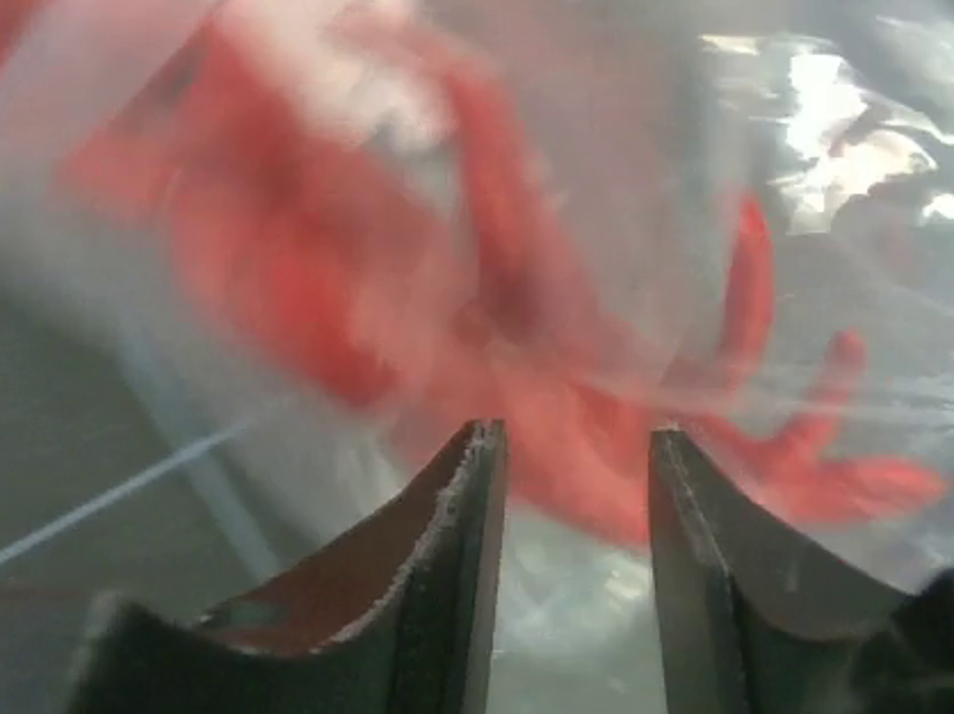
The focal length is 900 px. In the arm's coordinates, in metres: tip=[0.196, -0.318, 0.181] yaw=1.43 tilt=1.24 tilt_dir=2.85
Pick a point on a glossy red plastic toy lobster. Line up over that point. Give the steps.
Glossy red plastic toy lobster: at (302, 242)
Going straight down, the gripper lands at: (375, 553)
Error right in the picture ≈ -0.036 m
Error up in the picture ≈ 0.089 m
Picture right, in the arm's axes = (cos(yaw), sin(yaw)) = (cos(1.43), sin(1.43)) = (0.140, 0.990)
Picture up, in the arm's axes = (-sin(yaw), cos(yaw)) = (-0.990, 0.140)
Move = error right × picture right + error up × picture up = -0.036 × (0.140, 0.990) + 0.089 × (-0.990, 0.140) = (-0.093, -0.023) m
New position = tip + move = (0.196, -0.318) + (-0.093, -0.023) = (0.103, -0.341) m
Distance to move = √((-0.093)² + (-0.023)²) = 0.096 m
Lined up already (within 0.02 m)? 0.096 ≥ 0.02, so no
